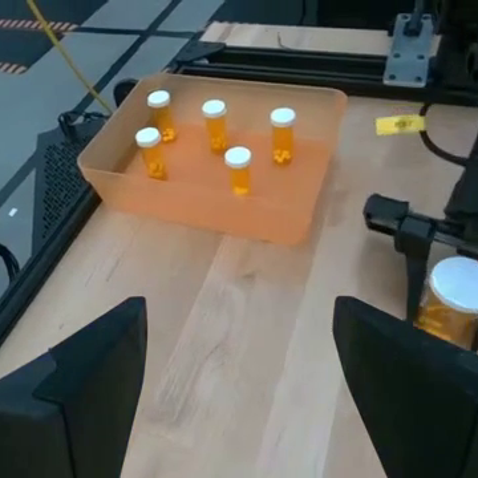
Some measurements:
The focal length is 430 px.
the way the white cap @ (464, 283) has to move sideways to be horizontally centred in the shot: left.
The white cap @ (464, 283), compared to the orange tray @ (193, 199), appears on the right side in the image.
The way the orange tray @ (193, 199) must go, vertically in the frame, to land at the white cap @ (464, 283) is down.
